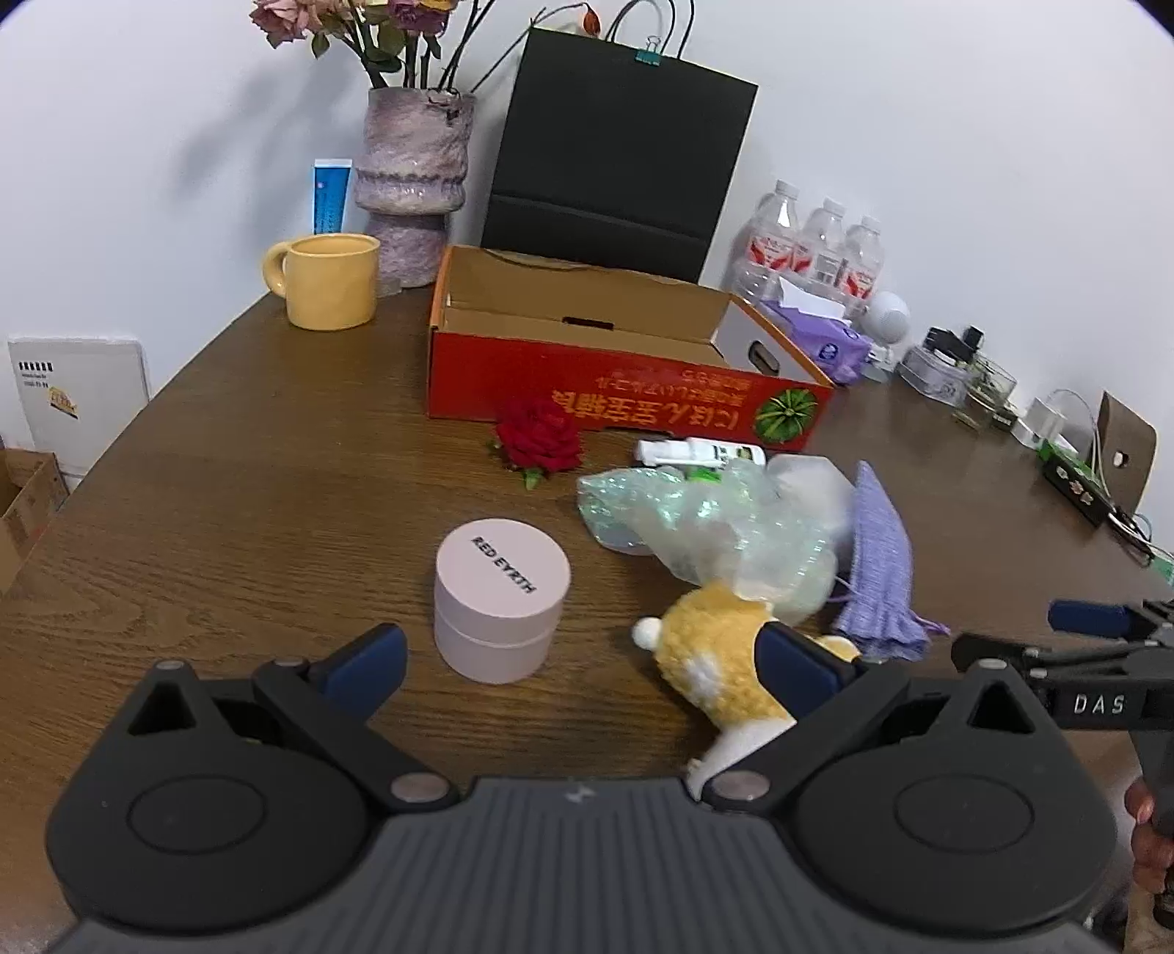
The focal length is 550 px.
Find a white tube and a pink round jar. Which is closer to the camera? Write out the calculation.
White tube: pixel (698, 452), depth ≈ 38.0 cm
Pink round jar: pixel (503, 599), depth ≈ 20.7 cm
Comparison: 20.7 < 38.0
Answer: pink round jar
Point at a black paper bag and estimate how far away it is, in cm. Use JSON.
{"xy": [617, 162], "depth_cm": 50.9}
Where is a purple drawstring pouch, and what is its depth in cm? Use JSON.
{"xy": [877, 566], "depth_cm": 29.3}
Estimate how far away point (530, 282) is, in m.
0.55
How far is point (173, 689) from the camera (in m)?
0.07
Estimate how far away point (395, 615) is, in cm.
24.8
